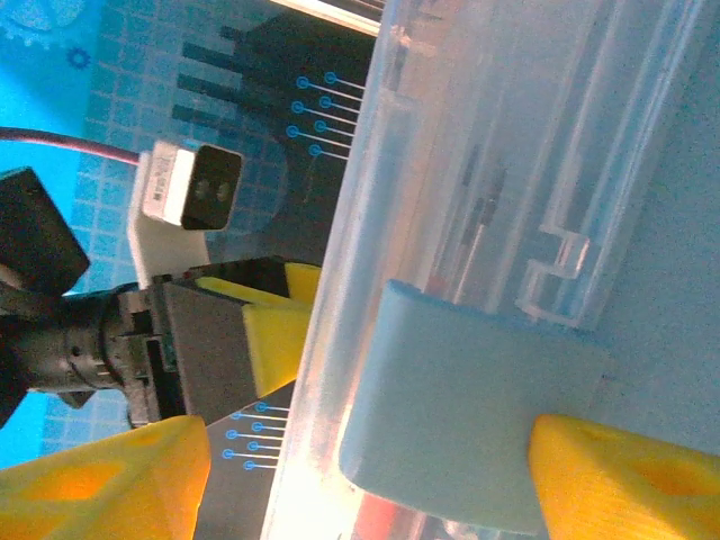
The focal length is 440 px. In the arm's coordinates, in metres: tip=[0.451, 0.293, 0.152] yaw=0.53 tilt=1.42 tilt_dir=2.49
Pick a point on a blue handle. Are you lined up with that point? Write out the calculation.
Blue handle: pixel (473, 417)
Where the gripper would land if lowered vertically: (438, 446)
Error right in the picture ≈ 0.010 m
Error up in the picture ≈ 0.003 m
Picture right, in the arm's axes = (cos(yaw), sin(yaw)) = (cos(0.53), sin(0.53)) = (0.863, 0.506)
Picture up, in the arm's axes = (-sin(yaw), cos(yaw)) = (-0.506, 0.863)
Move = error right × picture right + error up × picture up = 0.010 × (0.863, 0.506) + 0.003 × (-0.506, 0.863) = (0.007, 0.008) m
New position = tip + move = (0.451, 0.293) + (0.007, 0.008) = (0.458, 0.301) m
Distance to move = √(0.007² + 0.008²) = 0.011 m
Lined up (within 0.02 m)? 0.011 < 0.02, so yes
